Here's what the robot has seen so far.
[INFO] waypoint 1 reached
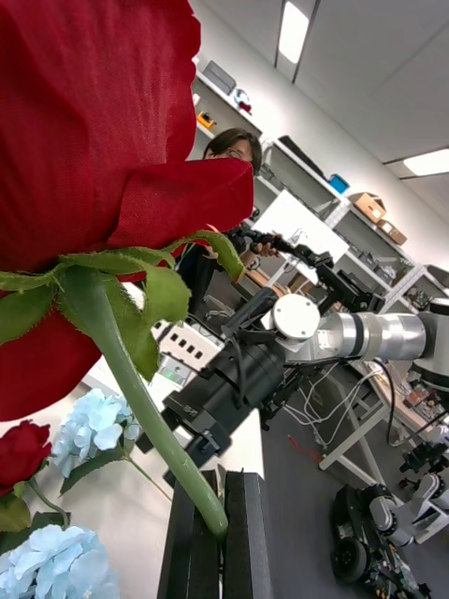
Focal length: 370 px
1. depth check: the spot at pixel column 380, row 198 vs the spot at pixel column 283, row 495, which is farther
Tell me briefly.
Farther: the spot at pixel column 380, row 198
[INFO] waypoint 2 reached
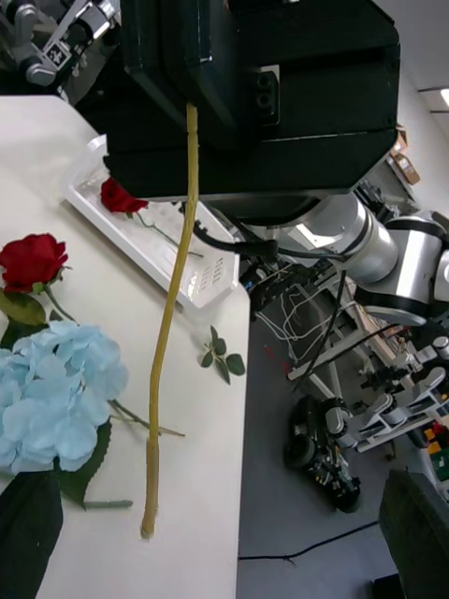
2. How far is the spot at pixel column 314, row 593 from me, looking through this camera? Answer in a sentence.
It's 1.72m away.
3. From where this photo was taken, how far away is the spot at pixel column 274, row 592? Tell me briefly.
Around 1.54m.
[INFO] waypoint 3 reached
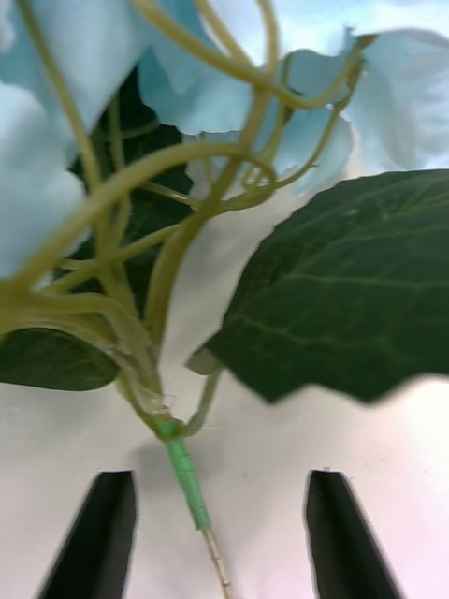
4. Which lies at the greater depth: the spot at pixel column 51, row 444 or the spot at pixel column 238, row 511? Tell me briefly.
The spot at pixel column 238, row 511, I'd say.
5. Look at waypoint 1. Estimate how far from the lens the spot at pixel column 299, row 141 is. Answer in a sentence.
Its depth is about 5.54m.
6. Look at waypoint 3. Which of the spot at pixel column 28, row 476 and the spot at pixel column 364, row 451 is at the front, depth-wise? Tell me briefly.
The spot at pixel column 28, row 476, it seems.
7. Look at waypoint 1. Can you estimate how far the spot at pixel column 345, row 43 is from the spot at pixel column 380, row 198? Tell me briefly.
2.22m or so.
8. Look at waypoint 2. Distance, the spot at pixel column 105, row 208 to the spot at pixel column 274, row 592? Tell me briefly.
Around 1.71m.
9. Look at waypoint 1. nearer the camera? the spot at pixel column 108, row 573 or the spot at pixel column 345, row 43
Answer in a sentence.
I'd say the spot at pixel column 108, row 573.
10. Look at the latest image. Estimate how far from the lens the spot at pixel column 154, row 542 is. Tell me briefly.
About 0.12m from the camera.
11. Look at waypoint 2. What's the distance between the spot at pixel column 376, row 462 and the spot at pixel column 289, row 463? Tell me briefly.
1.60m or so.
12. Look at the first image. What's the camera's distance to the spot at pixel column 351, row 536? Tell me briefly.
Around 2.01m.
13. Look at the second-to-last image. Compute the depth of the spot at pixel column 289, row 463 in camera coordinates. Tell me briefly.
Close to 2.16m.
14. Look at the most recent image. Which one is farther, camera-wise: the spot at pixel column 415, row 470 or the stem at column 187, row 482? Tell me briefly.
Farther: the spot at pixel column 415, row 470
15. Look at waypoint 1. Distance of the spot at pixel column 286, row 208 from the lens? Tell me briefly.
2.86m or so.
